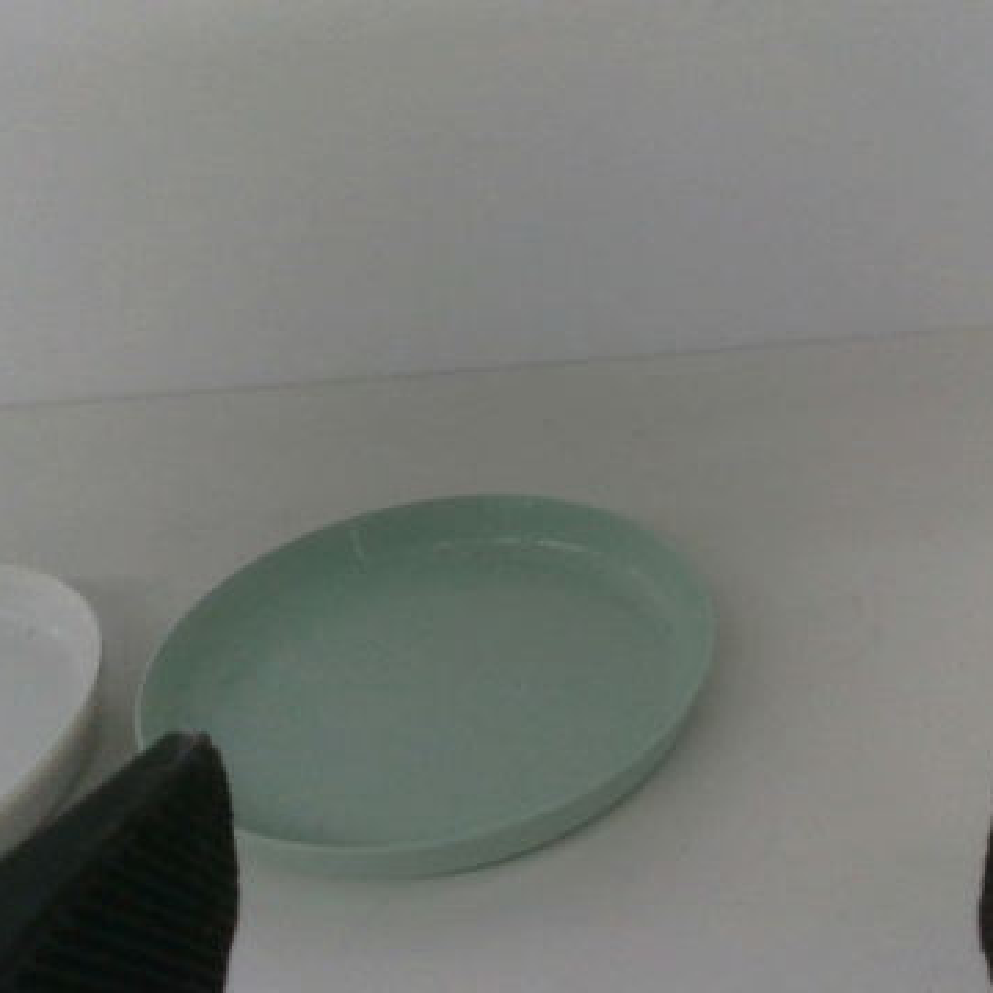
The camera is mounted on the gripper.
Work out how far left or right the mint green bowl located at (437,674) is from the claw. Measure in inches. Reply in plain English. The left-right offset of the mint green bowl with respect to the end effector is 1.6 in left.
